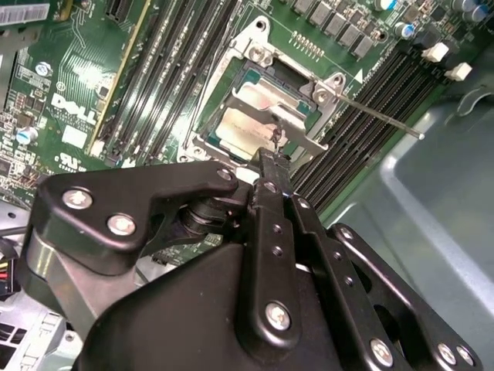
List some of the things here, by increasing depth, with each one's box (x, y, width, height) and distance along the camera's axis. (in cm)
- white plastic connector: [422, 43, 27, 20]; 15.9 cm
- cylindrical capacitor: [462, 5, 27, 18]; 16.0 cm
- cylindrical capacitor: [394, 22, 20, 17]; 16.2 cm
- white plastic connector: [445, 63, 27, 18]; 16.5 cm
- black memory slot: [119, 0, 78, 148]; 16.9 cm
- black memory slot: [146, 0, 90, 162]; 17.2 cm
- black memory slot: [99, 6, 75, 135]; 17.3 cm
- green computer motherboard: [0, 0, 492, 213]; 17.7 cm
- white plastic connector: [90, 140, 15, 17]; 17.7 cm
- metal CPU socket bracket: [225, 88, 102, 67]; 18.1 cm
- cylindrical capacitor: [15, 127, 23, 18]; 18.3 cm
- black memory slot: [293, 49, 149, 164]; 18.3 cm

